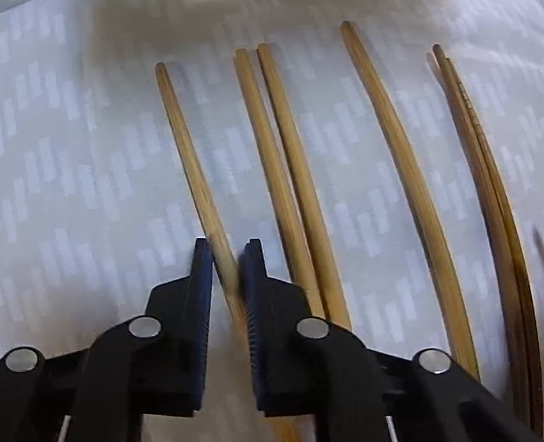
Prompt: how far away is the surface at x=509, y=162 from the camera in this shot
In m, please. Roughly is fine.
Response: 0.15 meters.

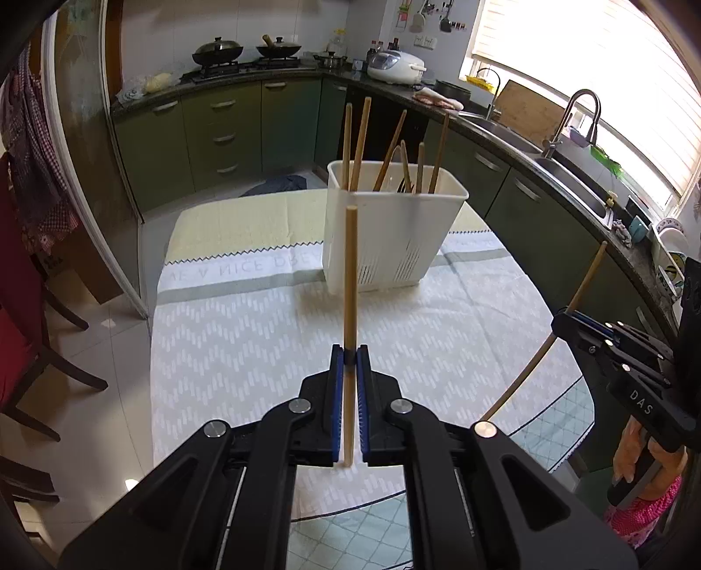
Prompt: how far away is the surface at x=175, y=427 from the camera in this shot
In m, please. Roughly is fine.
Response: 0.21 meters.

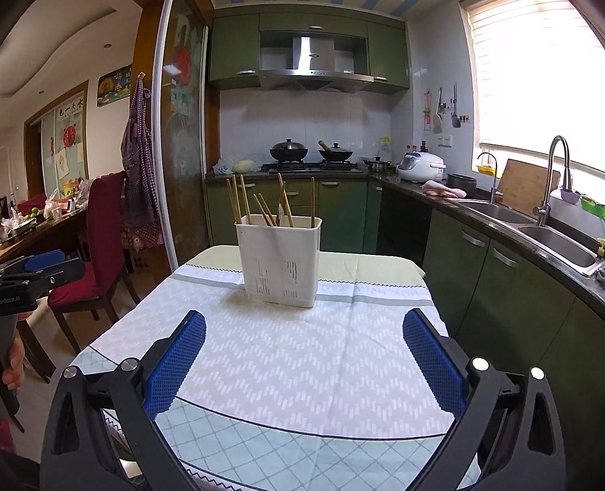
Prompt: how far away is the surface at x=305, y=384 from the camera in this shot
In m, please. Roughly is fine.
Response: 0.28 meters.

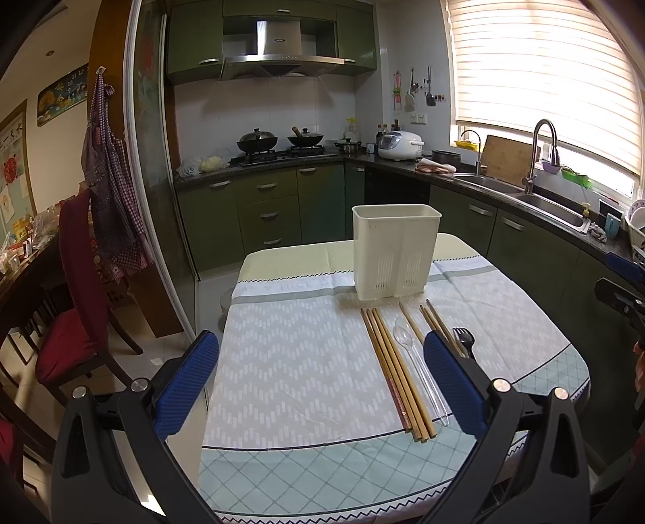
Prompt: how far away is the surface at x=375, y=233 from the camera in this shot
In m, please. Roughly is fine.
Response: 0.37 meters.

